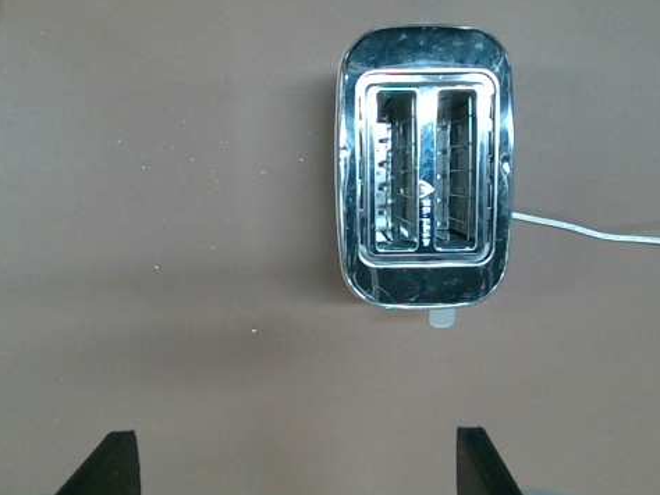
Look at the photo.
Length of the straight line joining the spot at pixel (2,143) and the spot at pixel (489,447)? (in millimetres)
About 693 mm apart.
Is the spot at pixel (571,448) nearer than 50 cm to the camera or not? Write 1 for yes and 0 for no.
0
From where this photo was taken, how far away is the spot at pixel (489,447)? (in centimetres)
I'd say 13.3 cm.
